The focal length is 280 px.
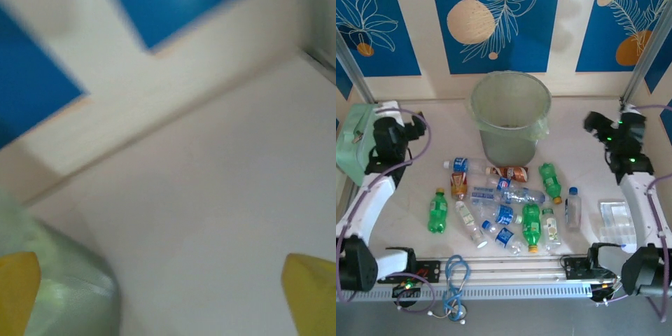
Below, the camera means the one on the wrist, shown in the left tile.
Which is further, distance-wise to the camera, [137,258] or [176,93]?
[176,93]

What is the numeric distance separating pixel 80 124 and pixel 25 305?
473 millimetres

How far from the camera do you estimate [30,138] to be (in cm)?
51.8

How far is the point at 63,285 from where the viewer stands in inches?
10.86

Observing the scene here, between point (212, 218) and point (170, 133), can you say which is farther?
point (170, 133)

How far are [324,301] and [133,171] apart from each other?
437mm

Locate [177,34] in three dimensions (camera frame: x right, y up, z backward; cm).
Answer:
(1.5, 21.5, -44.0)

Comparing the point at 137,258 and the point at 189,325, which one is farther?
the point at 137,258

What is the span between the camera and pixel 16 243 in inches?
9.78

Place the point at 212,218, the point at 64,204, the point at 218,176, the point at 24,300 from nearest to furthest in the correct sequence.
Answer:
the point at 24,300, the point at 212,218, the point at 218,176, the point at 64,204

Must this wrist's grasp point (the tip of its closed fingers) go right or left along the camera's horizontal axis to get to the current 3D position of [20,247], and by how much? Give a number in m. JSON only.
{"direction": "left", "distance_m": 0.135}

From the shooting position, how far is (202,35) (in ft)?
1.481

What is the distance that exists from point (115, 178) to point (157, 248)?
0.554 feet

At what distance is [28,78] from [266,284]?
0.451 m

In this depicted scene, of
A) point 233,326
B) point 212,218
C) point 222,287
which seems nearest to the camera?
point 233,326

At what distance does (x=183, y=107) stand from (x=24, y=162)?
0.346 metres

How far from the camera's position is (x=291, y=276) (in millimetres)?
91

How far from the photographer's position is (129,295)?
0.375 metres

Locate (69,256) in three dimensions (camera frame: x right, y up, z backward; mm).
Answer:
(-112, -101, -308)

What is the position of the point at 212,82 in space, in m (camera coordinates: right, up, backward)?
(0.085, 0.163, -0.523)

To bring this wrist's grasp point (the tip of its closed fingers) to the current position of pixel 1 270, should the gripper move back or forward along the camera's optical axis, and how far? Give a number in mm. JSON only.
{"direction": "back", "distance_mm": 20}

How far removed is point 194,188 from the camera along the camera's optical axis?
42.3 cm

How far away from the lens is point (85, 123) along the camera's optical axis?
52.2cm

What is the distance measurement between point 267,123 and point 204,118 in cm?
11.0

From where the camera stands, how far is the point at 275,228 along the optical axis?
0.340 m

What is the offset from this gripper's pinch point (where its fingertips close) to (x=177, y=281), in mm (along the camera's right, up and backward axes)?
(14, -115, -264)

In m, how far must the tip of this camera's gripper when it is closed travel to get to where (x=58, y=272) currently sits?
0.222
